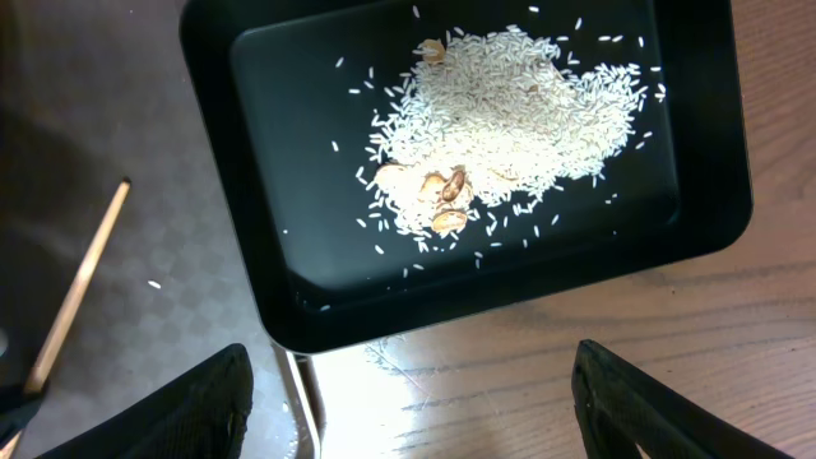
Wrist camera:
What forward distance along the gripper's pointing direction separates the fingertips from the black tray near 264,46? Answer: It's 17.9 centimeters.
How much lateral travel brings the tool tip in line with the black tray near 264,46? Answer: About 7.9 centimeters left, I think.
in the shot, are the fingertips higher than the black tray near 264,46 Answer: No.
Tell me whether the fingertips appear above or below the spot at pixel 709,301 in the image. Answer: In the image, the fingertips are below the spot at pixel 709,301.
